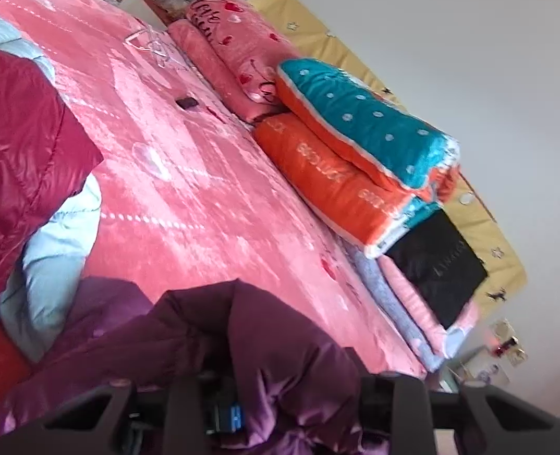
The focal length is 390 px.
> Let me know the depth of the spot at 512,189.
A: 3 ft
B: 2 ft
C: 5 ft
C
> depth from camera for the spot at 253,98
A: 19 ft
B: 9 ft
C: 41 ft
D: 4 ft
D
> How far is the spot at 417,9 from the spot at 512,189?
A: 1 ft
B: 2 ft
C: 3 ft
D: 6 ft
C
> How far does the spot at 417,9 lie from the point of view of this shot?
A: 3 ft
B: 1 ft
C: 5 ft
C
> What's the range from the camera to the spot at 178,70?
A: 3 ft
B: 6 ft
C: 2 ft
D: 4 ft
D
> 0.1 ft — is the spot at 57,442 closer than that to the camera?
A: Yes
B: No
B
